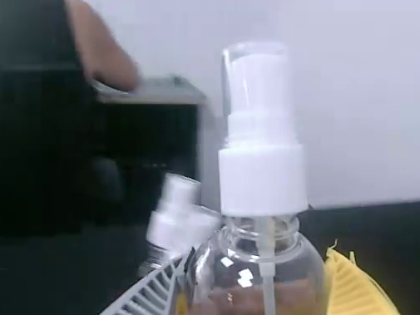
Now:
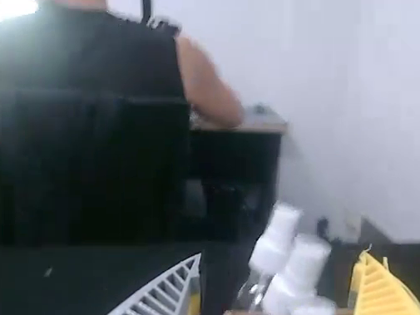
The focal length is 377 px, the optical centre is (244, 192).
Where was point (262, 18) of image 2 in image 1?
out of view
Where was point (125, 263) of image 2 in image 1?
[27, 258]
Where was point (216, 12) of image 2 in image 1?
out of view
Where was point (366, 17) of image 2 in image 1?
out of view
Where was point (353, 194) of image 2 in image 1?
hidden
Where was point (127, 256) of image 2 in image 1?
[29, 250]
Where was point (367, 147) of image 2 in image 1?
hidden
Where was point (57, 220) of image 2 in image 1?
out of view
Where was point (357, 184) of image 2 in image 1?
hidden
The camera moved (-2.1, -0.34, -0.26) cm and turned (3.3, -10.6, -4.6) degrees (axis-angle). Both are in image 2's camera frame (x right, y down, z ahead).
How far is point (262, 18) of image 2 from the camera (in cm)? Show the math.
Match in image 1: out of view, so can't triangulate
Depth ~ 175.6 cm
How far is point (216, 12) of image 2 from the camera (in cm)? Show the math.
Match in image 1: out of view, so can't triangulate
Depth ~ 175.1 cm
